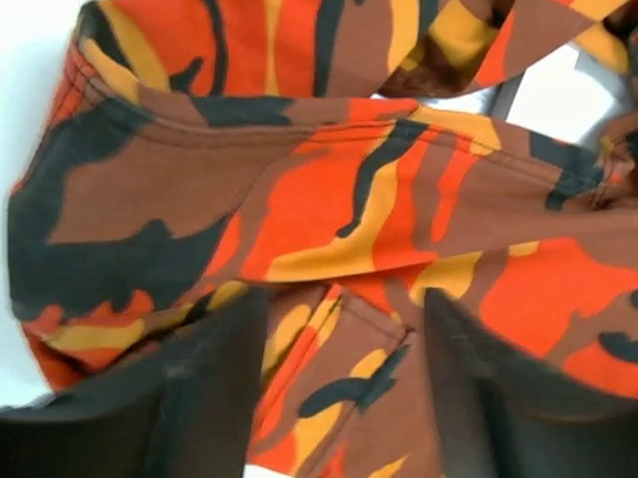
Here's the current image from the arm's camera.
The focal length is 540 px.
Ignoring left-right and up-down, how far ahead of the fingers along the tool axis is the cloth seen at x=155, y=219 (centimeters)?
6.2

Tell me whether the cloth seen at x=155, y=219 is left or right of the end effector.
left

